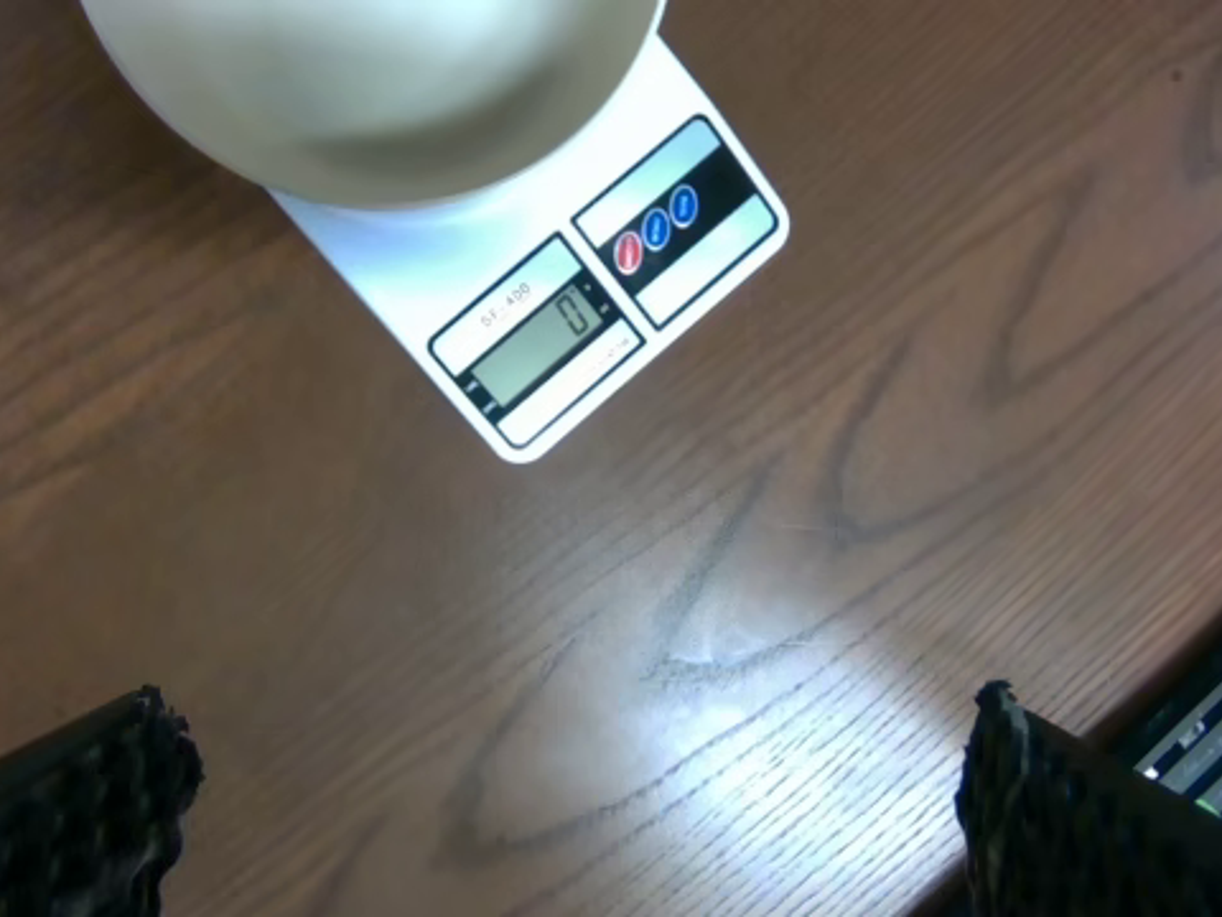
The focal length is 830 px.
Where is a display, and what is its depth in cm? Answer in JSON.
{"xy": [563, 322], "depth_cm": 32.1}
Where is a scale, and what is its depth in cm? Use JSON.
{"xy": [535, 281], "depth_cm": 31.7}
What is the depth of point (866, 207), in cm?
35.1
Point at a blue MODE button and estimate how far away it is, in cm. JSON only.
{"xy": [683, 202], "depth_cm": 32.4}
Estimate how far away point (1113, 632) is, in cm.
37.3
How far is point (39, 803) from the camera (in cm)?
7.3
